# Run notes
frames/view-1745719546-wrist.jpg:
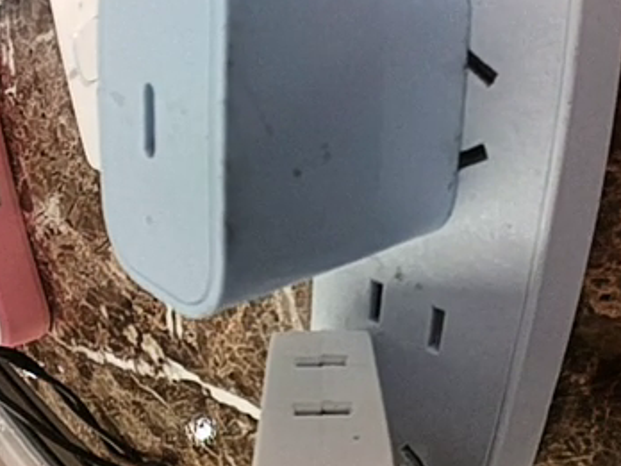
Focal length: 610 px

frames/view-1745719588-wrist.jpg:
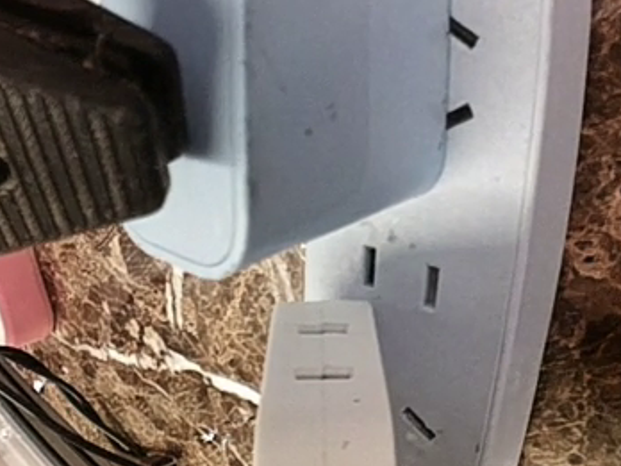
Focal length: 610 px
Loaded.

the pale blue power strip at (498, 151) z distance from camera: 8.6 centimeters
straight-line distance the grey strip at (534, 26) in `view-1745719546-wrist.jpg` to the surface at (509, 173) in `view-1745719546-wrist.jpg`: 2.0 centimeters
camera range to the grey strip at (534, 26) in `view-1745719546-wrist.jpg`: 7.2 centimeters
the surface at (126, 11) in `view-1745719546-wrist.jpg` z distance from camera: 6.3 centimeters
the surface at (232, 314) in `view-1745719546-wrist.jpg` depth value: 17.9 centimeters
